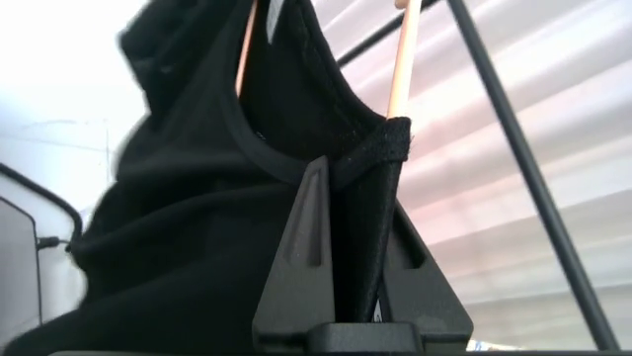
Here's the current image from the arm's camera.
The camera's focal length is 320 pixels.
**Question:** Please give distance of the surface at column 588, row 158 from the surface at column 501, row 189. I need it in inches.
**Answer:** Around 8.8 inches.

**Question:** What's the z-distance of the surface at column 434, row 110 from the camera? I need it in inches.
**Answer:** Around 44.7 inches.

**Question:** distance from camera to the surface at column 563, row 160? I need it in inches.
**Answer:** Around 34.5 inches.

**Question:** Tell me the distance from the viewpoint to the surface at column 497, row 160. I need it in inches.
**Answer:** Around 38.6 inches.

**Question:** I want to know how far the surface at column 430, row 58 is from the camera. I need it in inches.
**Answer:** Around 45.3 inches.

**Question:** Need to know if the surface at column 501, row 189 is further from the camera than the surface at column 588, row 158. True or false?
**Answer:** True.

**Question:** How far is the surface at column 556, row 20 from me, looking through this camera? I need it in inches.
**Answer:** Around 35.5 inches.

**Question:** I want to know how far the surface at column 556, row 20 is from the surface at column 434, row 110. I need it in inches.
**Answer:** Around 16.2 inches.

